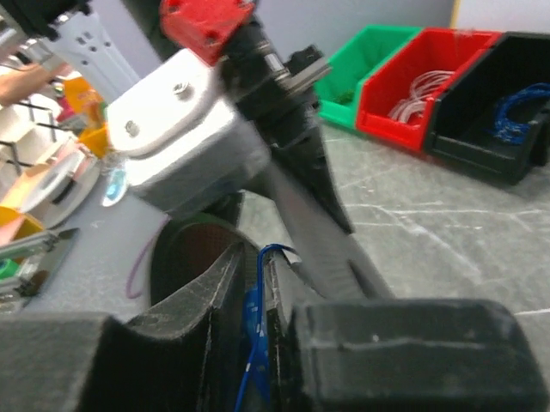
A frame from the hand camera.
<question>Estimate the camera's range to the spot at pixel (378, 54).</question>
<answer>65.2 cm</answer>
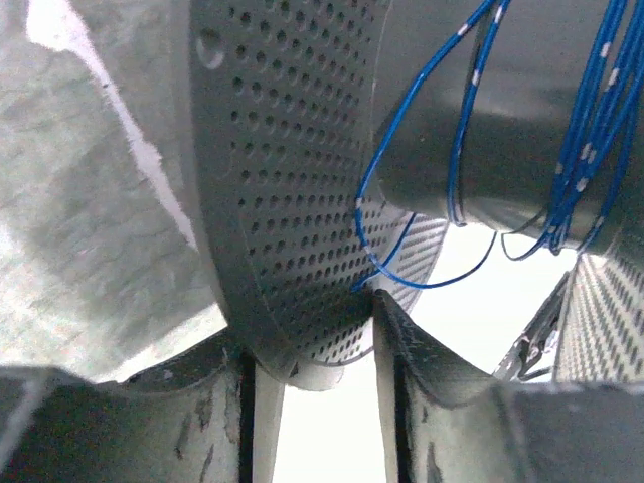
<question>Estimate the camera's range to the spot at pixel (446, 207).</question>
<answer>13.2 cm</answer>
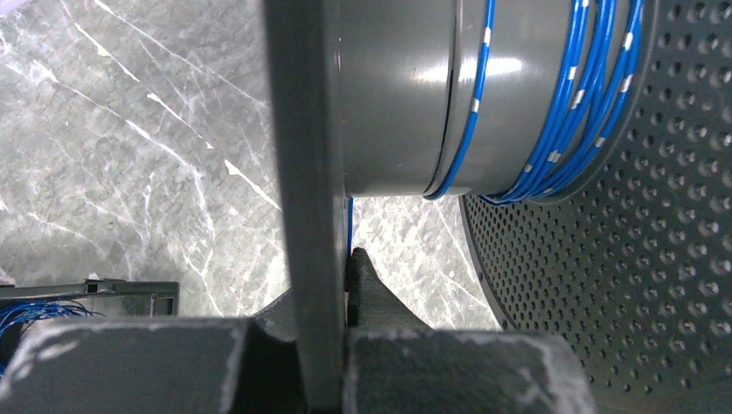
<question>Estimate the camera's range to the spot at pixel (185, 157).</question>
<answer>42.2 cm</answer>
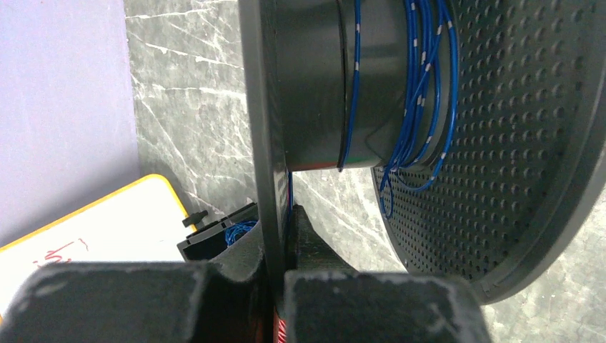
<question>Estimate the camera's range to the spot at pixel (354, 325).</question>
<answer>3.1 cm</answer>
